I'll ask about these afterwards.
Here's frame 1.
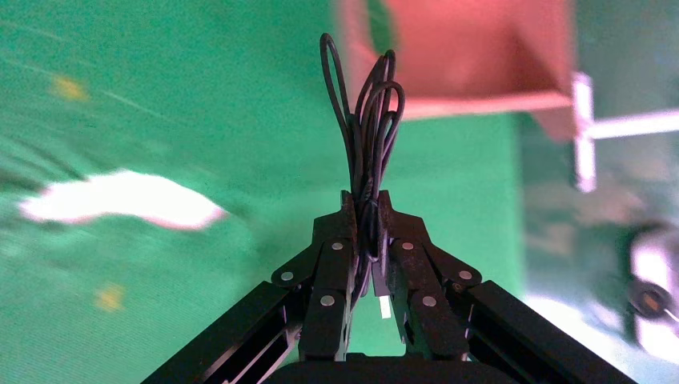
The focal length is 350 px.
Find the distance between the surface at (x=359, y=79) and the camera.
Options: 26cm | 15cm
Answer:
26cm
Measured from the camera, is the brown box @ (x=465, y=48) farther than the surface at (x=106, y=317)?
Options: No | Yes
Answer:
Yes
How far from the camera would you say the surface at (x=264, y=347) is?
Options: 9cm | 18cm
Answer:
9cm
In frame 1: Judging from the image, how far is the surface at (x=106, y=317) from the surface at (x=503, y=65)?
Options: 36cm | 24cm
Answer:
36cm
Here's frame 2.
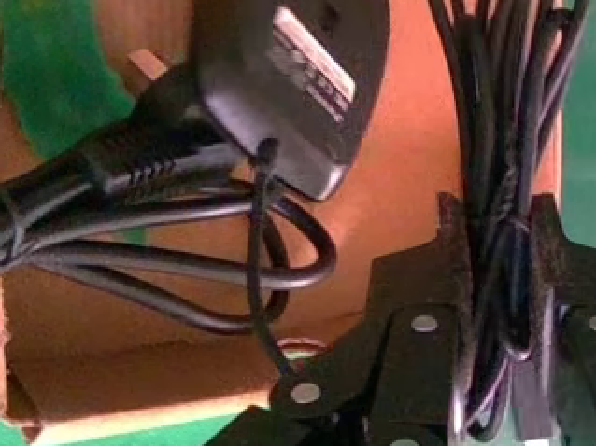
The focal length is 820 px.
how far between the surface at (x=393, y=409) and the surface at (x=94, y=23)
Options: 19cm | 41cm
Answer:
19cm
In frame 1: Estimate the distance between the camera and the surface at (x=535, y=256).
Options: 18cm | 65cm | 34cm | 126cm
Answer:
34cm
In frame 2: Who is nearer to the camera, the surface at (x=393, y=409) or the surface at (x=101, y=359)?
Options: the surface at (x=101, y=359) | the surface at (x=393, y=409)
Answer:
the surface at (x=393, y=409)
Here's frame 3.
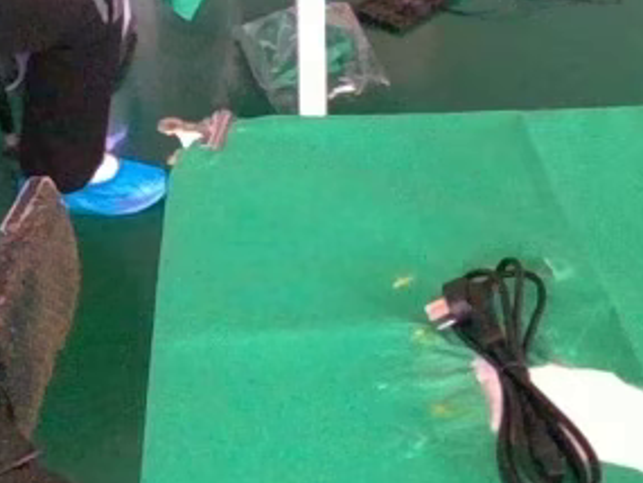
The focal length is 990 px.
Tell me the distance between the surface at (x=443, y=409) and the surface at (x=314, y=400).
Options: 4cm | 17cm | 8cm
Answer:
8cm
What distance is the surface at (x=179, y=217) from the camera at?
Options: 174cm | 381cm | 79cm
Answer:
79cm
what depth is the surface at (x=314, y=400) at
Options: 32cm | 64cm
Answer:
64cm
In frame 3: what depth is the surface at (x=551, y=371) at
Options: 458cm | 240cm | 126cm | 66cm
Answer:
66cm
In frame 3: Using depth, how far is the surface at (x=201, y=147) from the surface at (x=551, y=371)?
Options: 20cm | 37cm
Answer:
37cm
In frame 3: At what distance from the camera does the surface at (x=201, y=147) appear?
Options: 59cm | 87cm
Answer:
87cm
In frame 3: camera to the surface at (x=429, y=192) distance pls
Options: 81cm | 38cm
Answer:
81cm
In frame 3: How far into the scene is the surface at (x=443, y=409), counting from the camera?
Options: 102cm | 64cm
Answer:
64cm
